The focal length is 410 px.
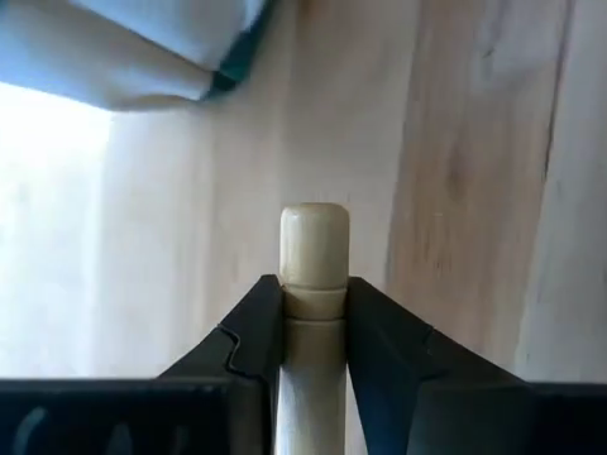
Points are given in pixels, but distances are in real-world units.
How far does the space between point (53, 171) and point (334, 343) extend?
0.577 feet

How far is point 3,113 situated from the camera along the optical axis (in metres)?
0.207

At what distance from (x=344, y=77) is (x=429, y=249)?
0.220ft

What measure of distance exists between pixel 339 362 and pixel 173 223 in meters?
0.106

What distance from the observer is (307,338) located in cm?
9.4

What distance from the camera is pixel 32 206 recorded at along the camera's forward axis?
0.202 meters

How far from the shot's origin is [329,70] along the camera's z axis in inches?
5.88

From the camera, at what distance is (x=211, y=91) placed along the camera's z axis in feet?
0.528

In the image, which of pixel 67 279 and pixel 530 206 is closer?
pixel 530 206

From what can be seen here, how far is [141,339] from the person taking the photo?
0.589 ft

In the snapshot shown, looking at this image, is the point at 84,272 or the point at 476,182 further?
the point at 84,272

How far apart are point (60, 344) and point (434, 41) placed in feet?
0.696

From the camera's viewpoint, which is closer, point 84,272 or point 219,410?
point 219,410

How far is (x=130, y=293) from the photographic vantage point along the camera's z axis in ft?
0.592

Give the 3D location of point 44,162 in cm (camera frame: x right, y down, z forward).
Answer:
(-13.2, -3.3, 19.8)

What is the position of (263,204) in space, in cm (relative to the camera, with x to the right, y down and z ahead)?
(-1.6, -0.9, 16.0)

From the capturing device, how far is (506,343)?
13.3 centimetres

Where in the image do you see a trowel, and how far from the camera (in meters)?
(314,253), 0.093 meters
